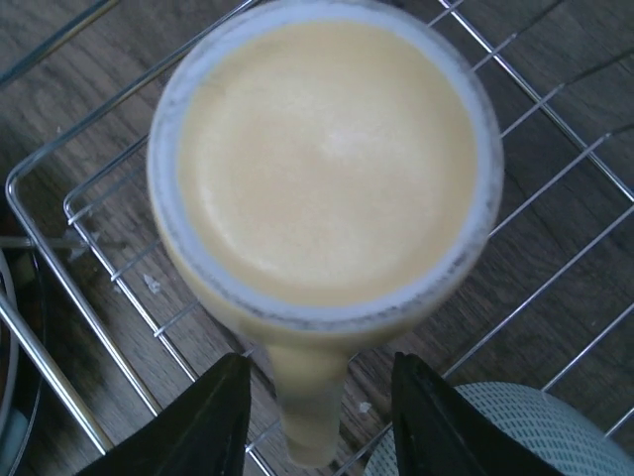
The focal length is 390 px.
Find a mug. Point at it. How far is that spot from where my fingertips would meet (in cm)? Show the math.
Where the fingertips would meet: pixel (321, 377), depth ≈ 9.5 cm
Mug: pixel (320, 88), depth ≈ 5.9 cm
Forward = object depth − fingertip depth = 5.9 − 9.5 = -3.6 cm
Right of the fingertips ≈ -0.1 cm
Down from the fingertips ≈ -5.7 cm
Distance = √(forward² + right² + down²) = √((-3.6)² + (-0.1)² + (-5.7)²) = 6.7 cm
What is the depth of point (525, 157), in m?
0.20
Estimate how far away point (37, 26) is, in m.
0.20
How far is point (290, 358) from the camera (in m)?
0.06
